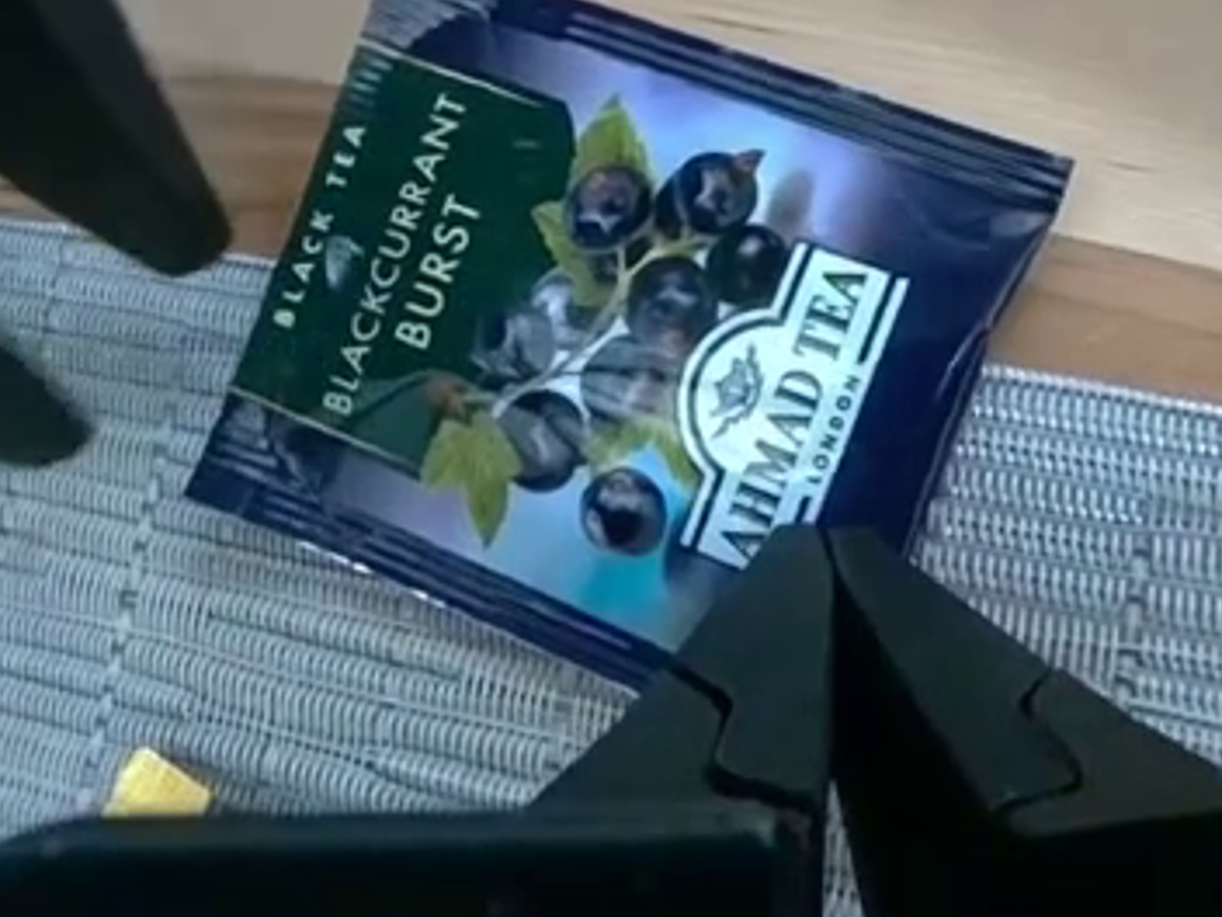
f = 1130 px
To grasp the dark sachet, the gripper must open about 71 mm.
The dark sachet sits 110 mm from the camera.
